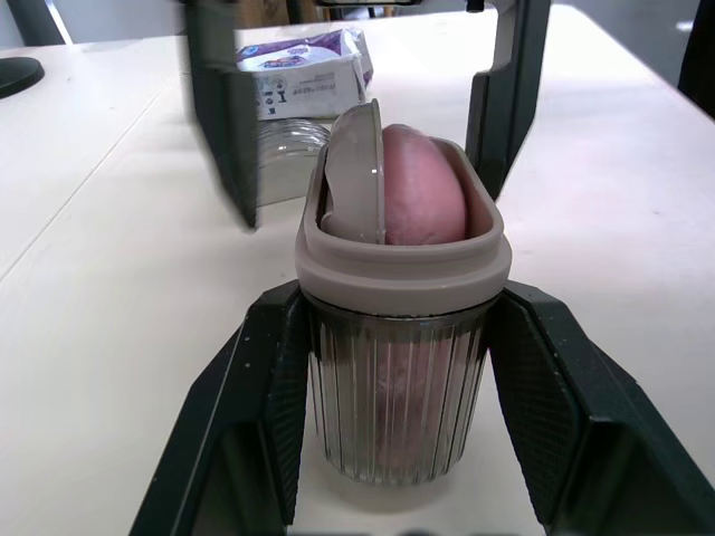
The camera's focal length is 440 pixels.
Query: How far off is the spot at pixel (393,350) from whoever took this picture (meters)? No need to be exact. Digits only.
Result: 0.08
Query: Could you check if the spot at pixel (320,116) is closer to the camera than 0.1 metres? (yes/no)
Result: no
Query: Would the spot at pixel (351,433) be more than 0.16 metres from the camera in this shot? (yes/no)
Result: no
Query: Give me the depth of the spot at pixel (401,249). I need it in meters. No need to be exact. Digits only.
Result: 0.07
